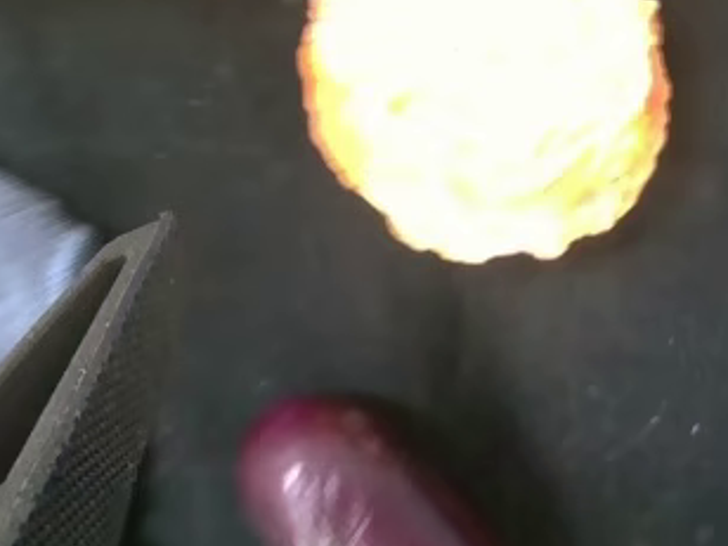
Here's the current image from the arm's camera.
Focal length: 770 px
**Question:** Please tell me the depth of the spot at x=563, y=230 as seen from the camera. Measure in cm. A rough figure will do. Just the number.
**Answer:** 16

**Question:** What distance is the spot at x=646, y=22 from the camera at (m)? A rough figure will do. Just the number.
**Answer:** 0.14

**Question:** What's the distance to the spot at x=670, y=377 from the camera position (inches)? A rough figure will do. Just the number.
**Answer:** 8

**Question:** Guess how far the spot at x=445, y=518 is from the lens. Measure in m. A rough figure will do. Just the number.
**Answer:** 0.18

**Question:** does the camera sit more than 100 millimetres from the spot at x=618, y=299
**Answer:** yep

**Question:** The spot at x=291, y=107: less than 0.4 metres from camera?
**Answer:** yep

